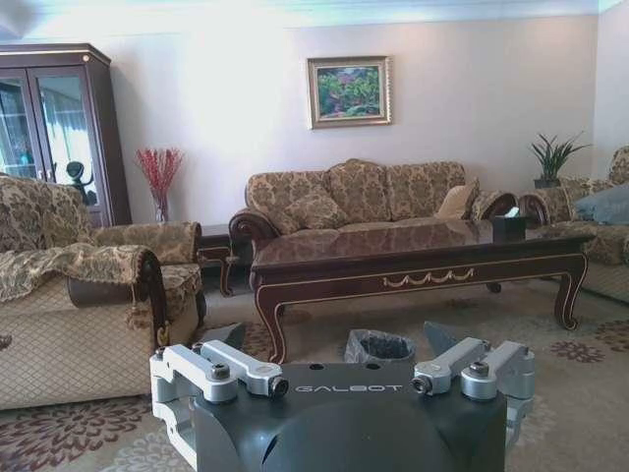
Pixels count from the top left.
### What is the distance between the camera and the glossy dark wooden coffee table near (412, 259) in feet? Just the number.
6.1

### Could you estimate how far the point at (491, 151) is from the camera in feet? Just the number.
13.0

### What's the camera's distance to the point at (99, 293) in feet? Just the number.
4.6

